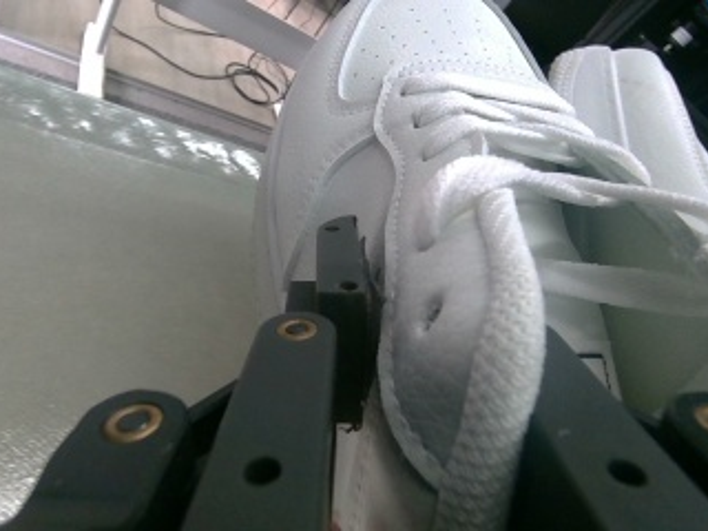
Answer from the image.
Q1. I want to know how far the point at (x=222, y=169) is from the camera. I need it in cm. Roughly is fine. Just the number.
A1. 25

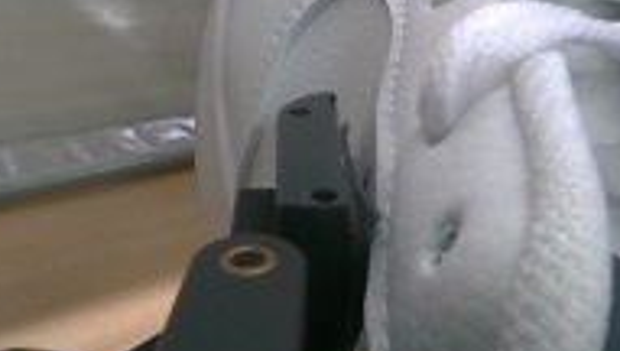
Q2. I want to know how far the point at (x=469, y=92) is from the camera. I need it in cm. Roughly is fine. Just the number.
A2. 8

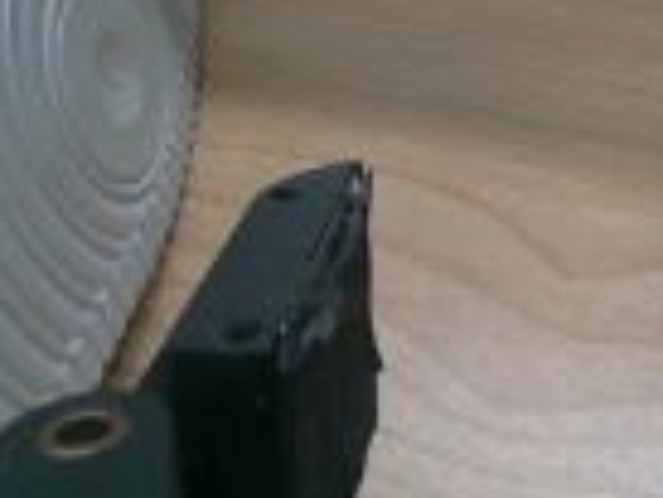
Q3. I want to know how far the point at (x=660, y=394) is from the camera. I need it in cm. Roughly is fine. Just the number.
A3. 16

